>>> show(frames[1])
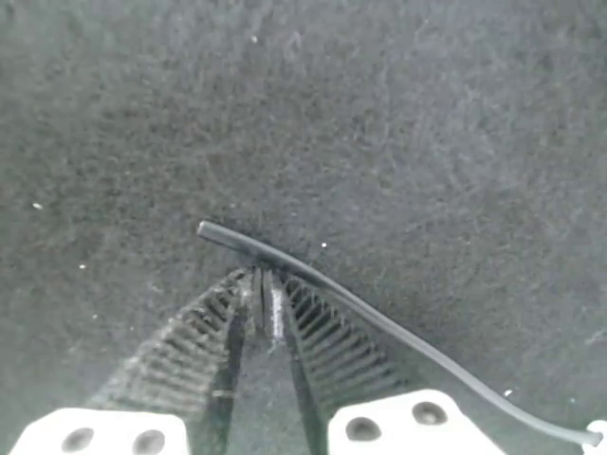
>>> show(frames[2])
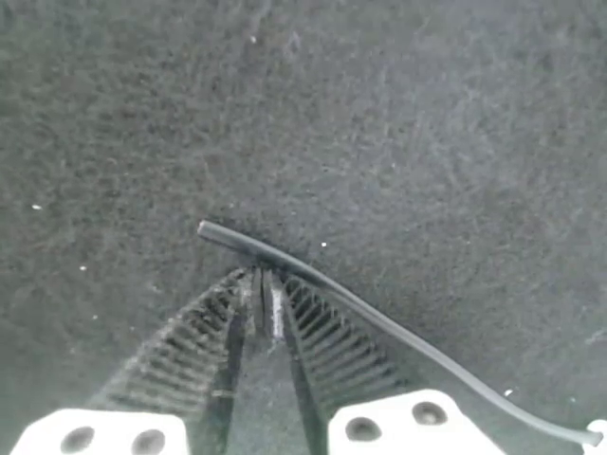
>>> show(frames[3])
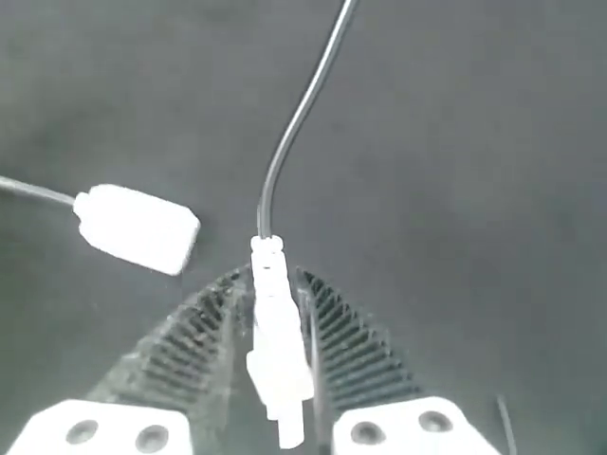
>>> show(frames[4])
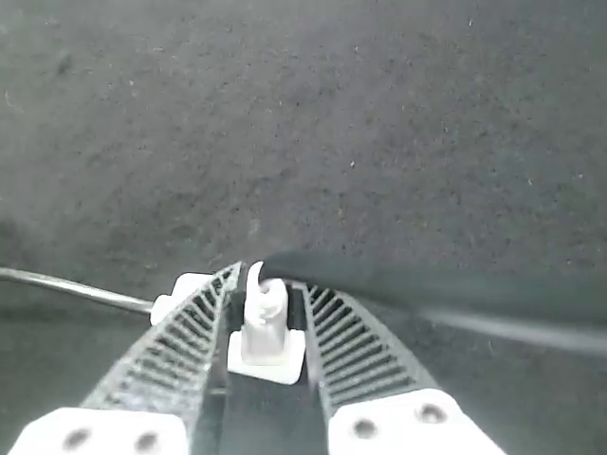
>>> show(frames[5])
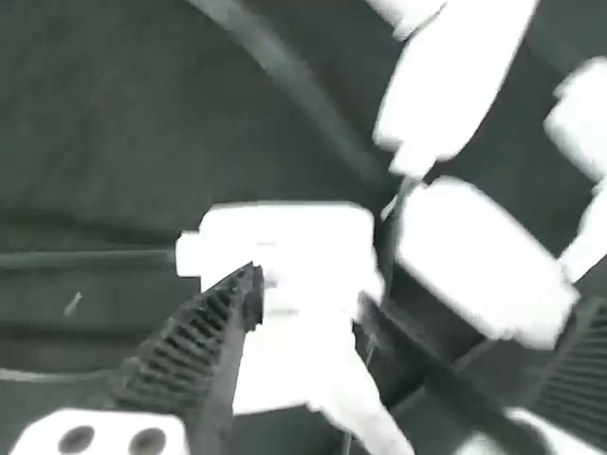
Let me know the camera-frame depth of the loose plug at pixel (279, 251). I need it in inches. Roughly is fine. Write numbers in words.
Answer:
Five inches.
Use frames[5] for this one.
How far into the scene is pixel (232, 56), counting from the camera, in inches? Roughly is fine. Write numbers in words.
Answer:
Five inches.
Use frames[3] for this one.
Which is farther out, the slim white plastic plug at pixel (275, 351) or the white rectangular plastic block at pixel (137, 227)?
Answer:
The white rectangular plastic block.
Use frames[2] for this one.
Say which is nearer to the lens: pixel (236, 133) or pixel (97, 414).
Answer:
Pixel (97, 414).
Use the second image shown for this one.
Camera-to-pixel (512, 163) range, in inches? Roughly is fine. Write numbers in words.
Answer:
Four inches.
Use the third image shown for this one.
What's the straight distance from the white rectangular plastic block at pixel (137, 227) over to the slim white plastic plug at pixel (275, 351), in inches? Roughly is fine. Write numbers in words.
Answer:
Five inches.
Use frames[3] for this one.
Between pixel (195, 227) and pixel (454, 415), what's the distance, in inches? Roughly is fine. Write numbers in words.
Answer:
Seven inches.
